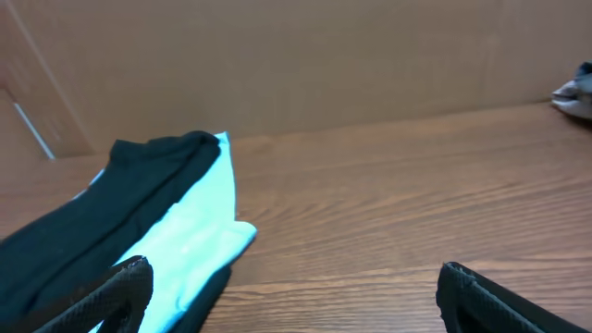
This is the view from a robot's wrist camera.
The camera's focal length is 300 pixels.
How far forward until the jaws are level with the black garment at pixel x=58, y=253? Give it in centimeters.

That'd be 18.3 cm.

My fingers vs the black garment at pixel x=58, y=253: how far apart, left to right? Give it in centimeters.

Best guess: 26.5 cm left.

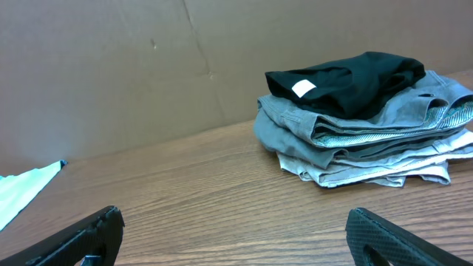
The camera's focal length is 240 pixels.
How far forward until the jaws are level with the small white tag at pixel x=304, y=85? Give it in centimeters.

That'd be 34.6 cm.

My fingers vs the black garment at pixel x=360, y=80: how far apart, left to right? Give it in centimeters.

Best guess: 18.4 cm right.

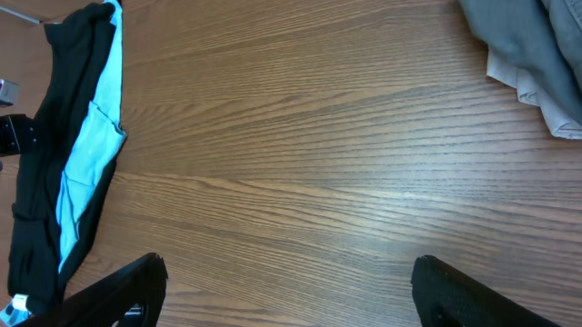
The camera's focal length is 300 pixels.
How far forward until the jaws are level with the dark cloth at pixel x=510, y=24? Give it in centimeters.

That'd be 19.0 cm.

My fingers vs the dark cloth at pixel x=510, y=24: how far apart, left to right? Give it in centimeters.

Best guess: 17.8 cm right.

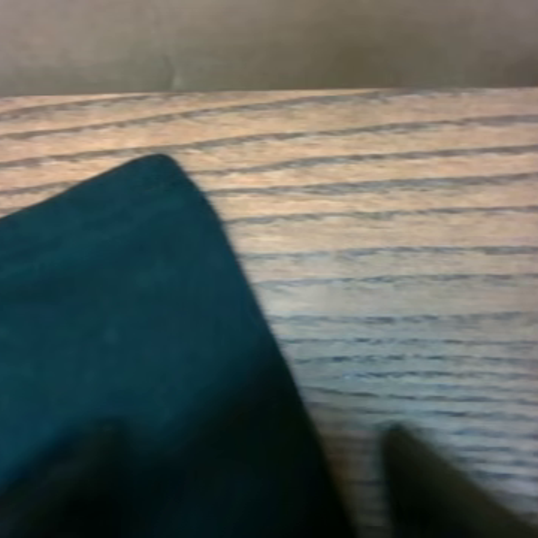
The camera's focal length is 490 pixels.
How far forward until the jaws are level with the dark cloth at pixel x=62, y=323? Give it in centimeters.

That'd be 2.6 cm.

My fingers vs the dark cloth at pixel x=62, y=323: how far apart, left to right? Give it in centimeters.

Best guess: 4.2 cm left.

